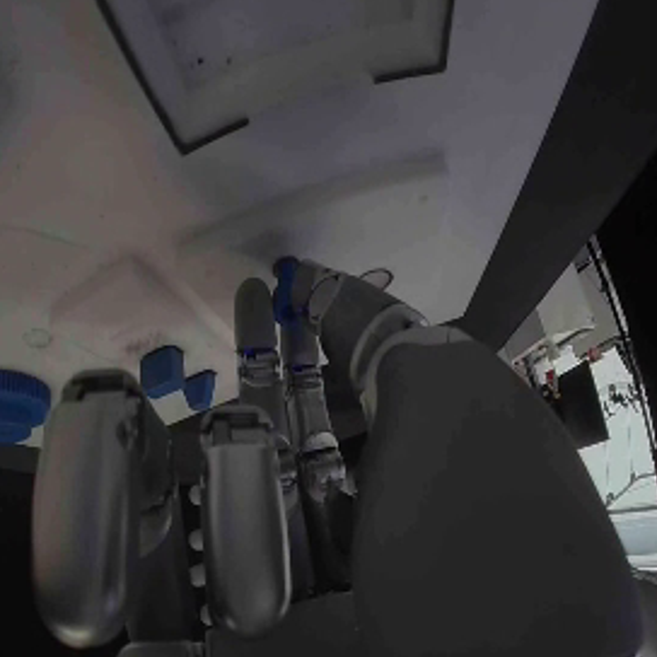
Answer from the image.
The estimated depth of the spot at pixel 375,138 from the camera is 0.11m.
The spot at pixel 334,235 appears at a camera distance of 0.14m.
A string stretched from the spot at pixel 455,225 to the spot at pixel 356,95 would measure 0.09m.
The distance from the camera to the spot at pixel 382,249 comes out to 0.15m.
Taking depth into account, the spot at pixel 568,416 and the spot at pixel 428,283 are 1.78m apart.
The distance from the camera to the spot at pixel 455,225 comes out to 0.16m.
